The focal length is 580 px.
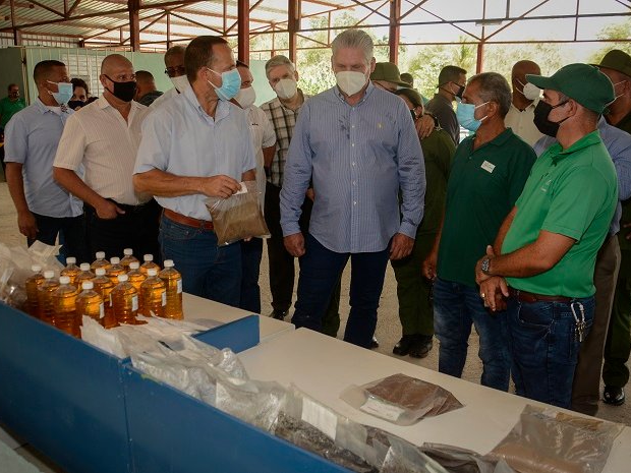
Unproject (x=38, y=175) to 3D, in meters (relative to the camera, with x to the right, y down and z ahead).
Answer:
(-1.69, -0.37, 3.52)

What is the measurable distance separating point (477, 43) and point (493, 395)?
11048mm

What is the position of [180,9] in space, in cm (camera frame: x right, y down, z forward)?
(-381, -641, 1642)

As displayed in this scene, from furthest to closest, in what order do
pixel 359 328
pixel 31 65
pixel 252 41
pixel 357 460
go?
pixel 252 41, pixel 31 65, pixel 359 328, pixel 357 460

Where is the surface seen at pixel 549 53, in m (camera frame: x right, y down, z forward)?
(6.08, -4.77, 15.22)

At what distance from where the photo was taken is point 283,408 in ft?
4.06

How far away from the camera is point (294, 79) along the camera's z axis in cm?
378

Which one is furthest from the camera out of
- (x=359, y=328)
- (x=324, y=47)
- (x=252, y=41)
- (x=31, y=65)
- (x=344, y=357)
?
(x=252, y=41)

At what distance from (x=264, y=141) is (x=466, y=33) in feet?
29.9

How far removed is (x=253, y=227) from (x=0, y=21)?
18.4 m

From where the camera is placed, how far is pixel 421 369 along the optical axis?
1708 millimetres

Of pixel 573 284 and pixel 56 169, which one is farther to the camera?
pixel 56 169

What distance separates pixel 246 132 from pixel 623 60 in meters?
1.82

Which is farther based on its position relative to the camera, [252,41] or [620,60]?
[252,41]

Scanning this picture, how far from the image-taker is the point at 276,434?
118 cm

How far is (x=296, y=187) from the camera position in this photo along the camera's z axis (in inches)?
110

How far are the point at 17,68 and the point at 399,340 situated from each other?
10277 mm

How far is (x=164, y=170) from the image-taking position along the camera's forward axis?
8.25 ft

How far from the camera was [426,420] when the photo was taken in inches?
56.7

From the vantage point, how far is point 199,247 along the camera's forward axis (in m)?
2.56

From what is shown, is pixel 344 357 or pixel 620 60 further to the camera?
pixel 620 60

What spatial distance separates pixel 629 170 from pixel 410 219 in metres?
0.93

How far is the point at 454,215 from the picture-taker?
2.46 m
